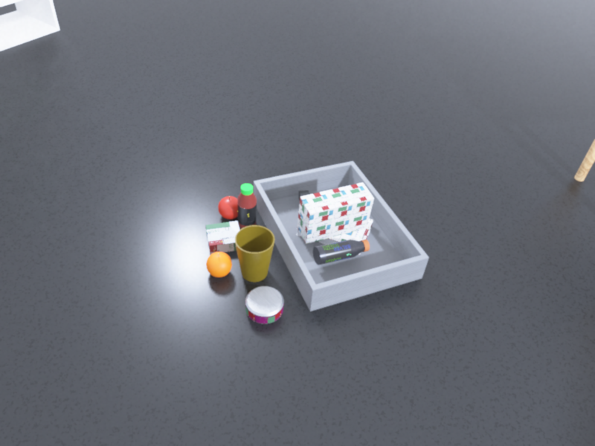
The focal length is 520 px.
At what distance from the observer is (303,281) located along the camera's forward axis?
1185mm

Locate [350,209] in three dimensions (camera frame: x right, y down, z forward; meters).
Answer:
(0.130, -0.034, 1.281)

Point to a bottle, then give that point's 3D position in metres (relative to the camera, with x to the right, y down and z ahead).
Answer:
[339, 250], at (0.100, 0.067, 1.249)

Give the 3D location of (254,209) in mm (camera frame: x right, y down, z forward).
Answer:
(-110, -33, 1338)

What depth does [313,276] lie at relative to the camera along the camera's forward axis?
1.264 meters

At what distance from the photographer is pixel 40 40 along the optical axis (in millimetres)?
2095

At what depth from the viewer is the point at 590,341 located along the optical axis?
1176 millimetres

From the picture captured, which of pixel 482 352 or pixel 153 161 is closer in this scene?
pixel 482 352

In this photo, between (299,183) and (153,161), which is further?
(153,161)

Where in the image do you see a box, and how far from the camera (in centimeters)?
(334,212), 126.6 centimeters

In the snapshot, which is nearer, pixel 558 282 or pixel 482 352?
pixel 482 352

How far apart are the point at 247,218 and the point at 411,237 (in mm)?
416

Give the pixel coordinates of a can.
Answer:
[264,305]

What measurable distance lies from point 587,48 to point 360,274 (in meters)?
1.902

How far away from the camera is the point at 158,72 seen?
6.439 ft

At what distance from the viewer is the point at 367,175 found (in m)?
1.578

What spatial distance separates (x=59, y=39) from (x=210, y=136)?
3.057ft

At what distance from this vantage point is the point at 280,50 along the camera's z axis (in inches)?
85.06

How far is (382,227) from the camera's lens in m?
1.390

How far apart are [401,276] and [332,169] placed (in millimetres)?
389
